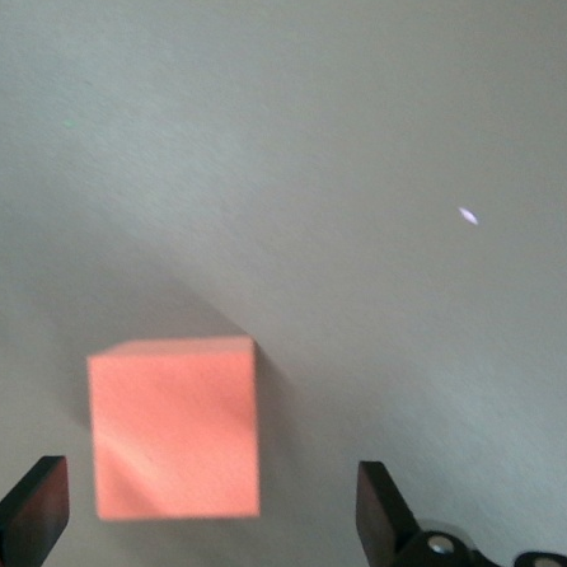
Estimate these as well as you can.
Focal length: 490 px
How far sideways must you move the gripper to be aligned with the orange block @ 173,411?
=> 1.5 cm to the left
In the approach direction, what's the distance between the fingertips and the orange block @ 173,411?
=> 1.5 cm
Say whether I should move up or down, in my camera's view, to point at the orange block @ 173,411.
(A) up
(B) down
=> A
